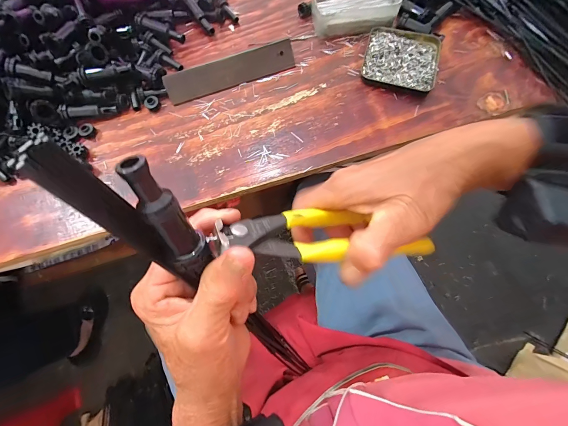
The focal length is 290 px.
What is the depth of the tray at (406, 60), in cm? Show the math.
Opposite edges: (364, 54), (438, 69)
Real span ≈ 10.3 cm
Span in pixels = √((438 − 364)² + (69 − 54)²) = 76 px
Depth = focal length × real span / span in pixels = 290 × 10.3 / 76 = 39.3 cm
